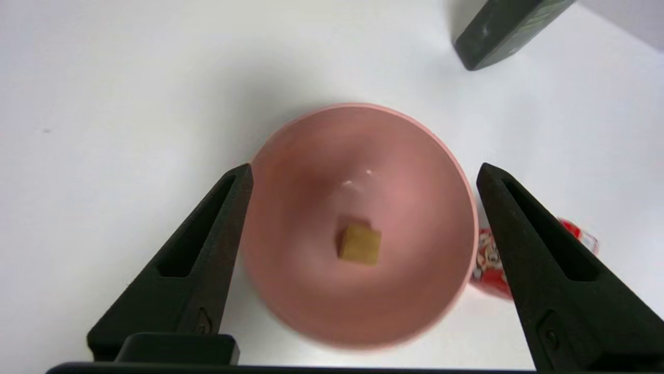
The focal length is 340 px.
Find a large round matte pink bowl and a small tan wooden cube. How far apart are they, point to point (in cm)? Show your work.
Large round matte pink bowl: at (354, 165), depth ≈ 27.0 cm
Small tan wooden cube: at (360, 244), depth ≈ 25.0 cm
Gap across the image ≈ 6.0 cm
Depth gap = 27.0 − 25.0 = 2.0 cm
Total distance = √(gap across the image² + depth gap²) = √(6.0² + 2.0²) = 6.3 cm
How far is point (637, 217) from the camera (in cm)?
33.2
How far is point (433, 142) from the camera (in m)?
0.23
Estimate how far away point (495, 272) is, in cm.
24.3
